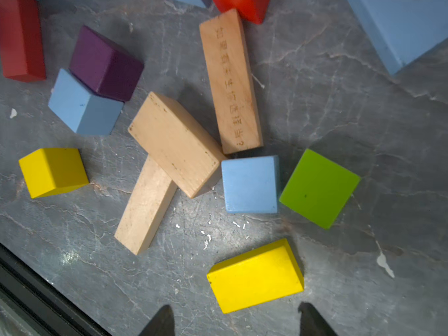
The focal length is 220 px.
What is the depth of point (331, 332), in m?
0.075
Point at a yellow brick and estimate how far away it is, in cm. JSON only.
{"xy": [255, 276], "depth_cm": 14.7}
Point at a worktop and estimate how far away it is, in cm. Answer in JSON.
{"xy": [441, 196], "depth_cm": 12.3}
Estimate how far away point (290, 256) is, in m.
0.141
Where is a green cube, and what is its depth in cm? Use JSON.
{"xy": [318, 188], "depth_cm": 11.4}
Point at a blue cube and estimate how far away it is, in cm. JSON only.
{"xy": [250, 184], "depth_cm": 12.4}
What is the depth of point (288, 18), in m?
0.133
